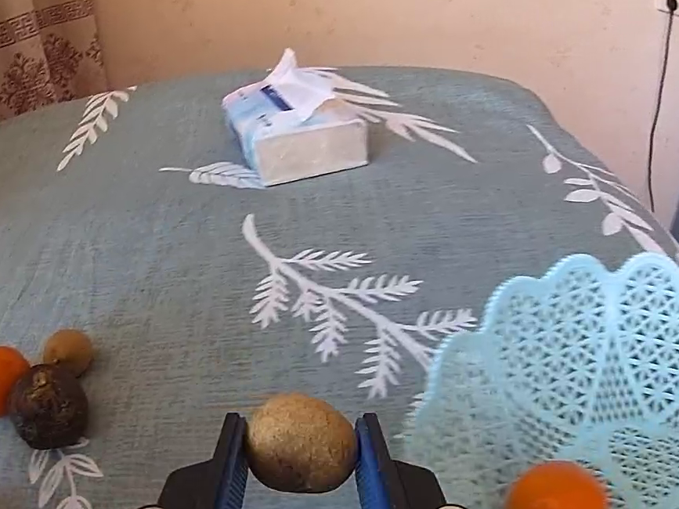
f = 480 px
Looking through the camera, the small tan kiwi-like fruit seen at (300, 444) is about 10.6 cm away.
The small tan kiwi-like fruit seen at (300, 444) is roughly 2.6 cm across.
Judging by eye, the small brown fruit seen at (48, 398) is 19.8 cm from the camera.
The distance separating the small brown fruit seen at (48, 398) and the small tan kiwi-like fruit seen at (300, 444) is roughly 14.7 cm.
